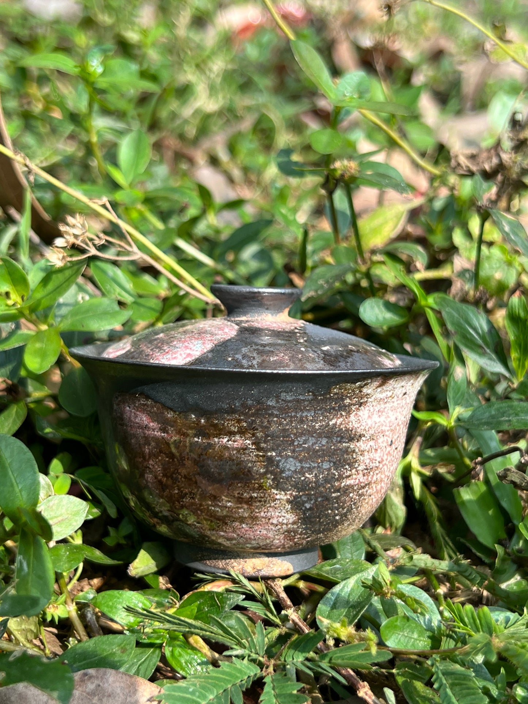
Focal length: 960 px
greater longest dimension the bowl foot ring at (244, 560) vs the bowl rim at (184, 369) ... The bowl rim.
the pottery vessel at (251, 429) width, estimated ... 8.2cm.
longest extent of the ceramic lid at (252, 338) ... 8.4cm.
direct distance the bowl foot ring at (244, 560)–the bowl rim at (184, 369) ... 6.3cm.
distance the pottery vessel at (251, 429) to the ceramic lid at (252, 338) ... 3.0cm.
